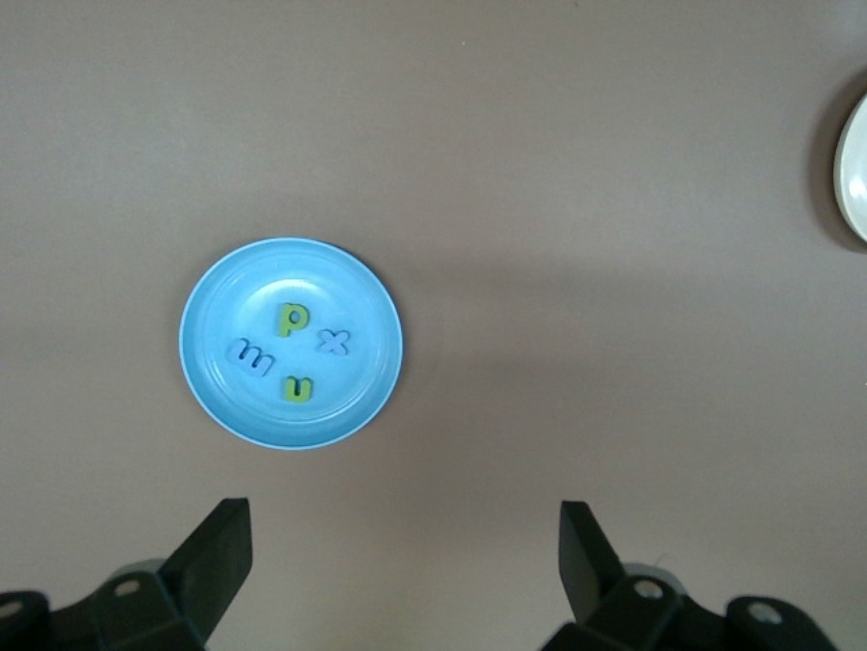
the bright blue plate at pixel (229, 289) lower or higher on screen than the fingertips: Higher.
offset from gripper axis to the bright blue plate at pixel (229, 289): Left by 0.180 m, up by 0.072 m.
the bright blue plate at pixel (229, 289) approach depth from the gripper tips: 0.321 m.
